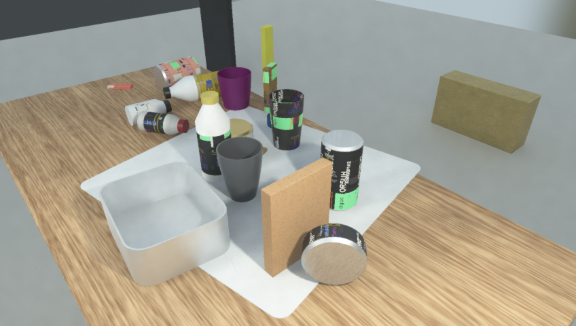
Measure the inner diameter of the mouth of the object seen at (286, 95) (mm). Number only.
67
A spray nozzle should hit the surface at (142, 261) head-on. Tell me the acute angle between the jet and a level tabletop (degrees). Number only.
0
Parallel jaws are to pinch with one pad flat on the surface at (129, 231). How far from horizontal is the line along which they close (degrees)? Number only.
90
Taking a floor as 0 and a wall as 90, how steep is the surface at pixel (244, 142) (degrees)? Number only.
86
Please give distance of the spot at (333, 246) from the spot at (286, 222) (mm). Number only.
68
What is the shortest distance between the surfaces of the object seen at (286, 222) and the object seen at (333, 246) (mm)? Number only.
13
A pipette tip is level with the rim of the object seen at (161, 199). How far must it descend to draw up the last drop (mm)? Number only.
64
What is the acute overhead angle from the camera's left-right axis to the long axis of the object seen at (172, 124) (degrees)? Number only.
15
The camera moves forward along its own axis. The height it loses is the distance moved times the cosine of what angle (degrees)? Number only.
57
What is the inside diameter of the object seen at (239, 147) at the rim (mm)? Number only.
72
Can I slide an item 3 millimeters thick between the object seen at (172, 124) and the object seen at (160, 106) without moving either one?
Yes
